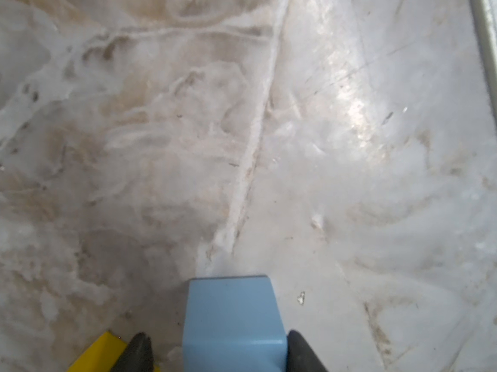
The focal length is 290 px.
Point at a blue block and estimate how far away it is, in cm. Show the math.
Location: (234, 328)
Edges: (183, 348), (287, 346)
Size in the image = sqrt((287 - 183)^2 + (348 - 346)^2) = 104 px
True size: about 3.0 cm
Distance = focal length * true size / size in the image = 290 * 3.0 / 104 = 8.4 cm
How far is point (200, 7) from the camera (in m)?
0.082
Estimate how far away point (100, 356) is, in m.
0.107
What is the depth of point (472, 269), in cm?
11.1
